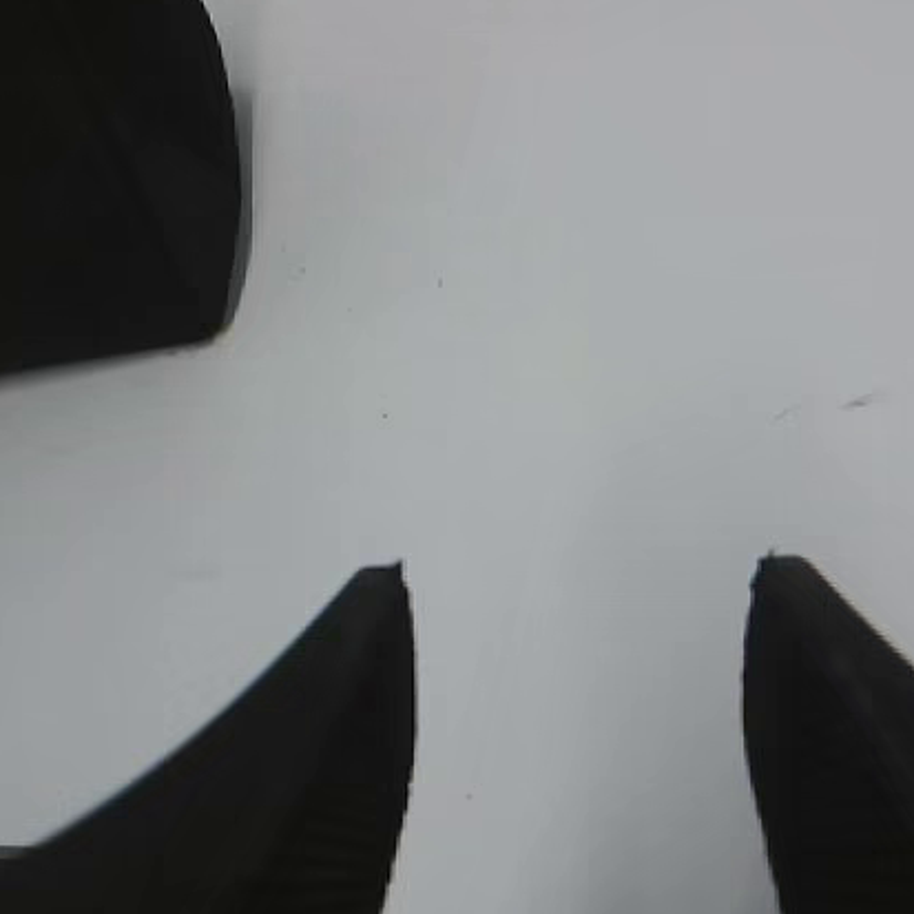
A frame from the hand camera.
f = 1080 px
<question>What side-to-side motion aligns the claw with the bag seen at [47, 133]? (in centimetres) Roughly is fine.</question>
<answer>Left by 17cm</answer>
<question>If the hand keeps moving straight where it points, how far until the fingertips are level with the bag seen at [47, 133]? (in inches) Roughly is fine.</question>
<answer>11in</answer>
